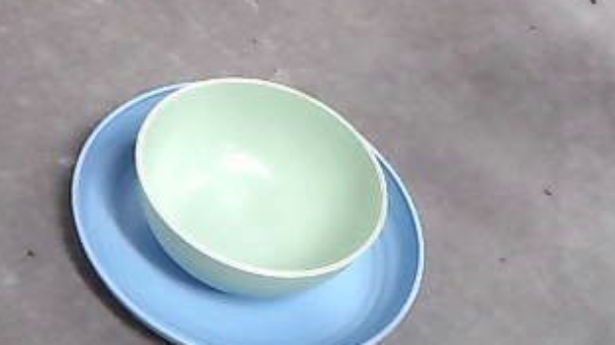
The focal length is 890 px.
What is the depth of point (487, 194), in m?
0.584
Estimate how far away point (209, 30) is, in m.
0.613
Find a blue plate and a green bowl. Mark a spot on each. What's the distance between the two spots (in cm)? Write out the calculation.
Blue plate: at (328, 324), depth: about 47.2 cm
Green bowl: at (263, 186), depth: about 51.8 cm
Gap in the image plane: about 8.3 cm
Depth gap = 51.8 - 47.2 = 4.6 cm
Distance = sqrt(gap in the image plane^2 + depth gap^2) = sqrt(8.3^2 + 4.6^2) = 9.5 cm
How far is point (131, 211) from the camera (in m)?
0.486
